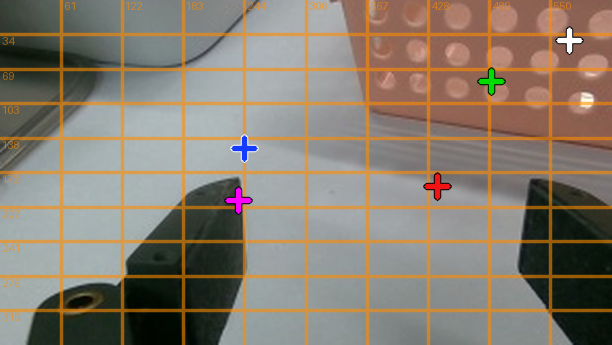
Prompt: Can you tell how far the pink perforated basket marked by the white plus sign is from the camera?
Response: 13.7 cm

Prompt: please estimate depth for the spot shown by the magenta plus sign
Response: 10.0 cm

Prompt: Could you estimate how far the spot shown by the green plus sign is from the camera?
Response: 16.2 cm

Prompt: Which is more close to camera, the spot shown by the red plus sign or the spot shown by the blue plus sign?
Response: The spot shown by the red plus sign

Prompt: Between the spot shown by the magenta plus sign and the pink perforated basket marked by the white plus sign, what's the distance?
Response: 11.6 cm

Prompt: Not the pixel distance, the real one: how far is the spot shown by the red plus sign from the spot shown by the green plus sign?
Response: 4.4 cm

